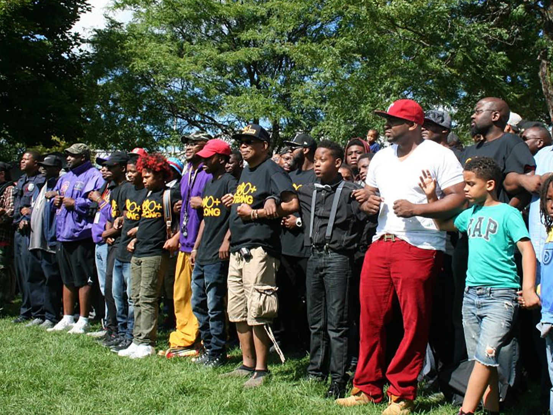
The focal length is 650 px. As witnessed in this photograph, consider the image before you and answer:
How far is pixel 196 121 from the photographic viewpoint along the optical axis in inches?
1323

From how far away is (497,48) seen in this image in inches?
690

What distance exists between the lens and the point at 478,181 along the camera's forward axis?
485 cm

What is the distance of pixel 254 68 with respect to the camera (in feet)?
108

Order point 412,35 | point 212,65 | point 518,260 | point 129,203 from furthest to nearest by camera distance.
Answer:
point 212,65 → point 412,35 → point 129,203 → point 518,260

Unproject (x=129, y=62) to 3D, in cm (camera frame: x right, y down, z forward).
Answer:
(-695, -688, 3112)

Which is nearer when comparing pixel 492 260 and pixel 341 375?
pixel 492 260

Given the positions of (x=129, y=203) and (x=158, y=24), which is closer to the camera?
(x=129, y=203)

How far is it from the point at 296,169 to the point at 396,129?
3.35m

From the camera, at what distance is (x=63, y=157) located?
1262 centimetres

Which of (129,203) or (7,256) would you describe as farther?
(7,256)

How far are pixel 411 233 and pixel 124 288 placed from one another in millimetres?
4478

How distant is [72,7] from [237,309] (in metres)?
24.8

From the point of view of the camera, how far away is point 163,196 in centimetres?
793

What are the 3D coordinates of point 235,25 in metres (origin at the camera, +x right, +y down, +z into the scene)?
(-2.06, -9.23, 33.06)

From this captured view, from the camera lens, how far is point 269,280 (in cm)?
638

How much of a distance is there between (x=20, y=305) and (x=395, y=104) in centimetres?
905

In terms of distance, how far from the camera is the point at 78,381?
6.35 metres

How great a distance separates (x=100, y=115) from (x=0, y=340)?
77.2 ft

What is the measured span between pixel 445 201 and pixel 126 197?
4.69 m

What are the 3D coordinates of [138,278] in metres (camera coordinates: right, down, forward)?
(-1.62, 0.84, 7.77)

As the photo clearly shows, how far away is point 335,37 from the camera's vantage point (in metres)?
27.0

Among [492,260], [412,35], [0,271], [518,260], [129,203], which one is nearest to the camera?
[492,260]
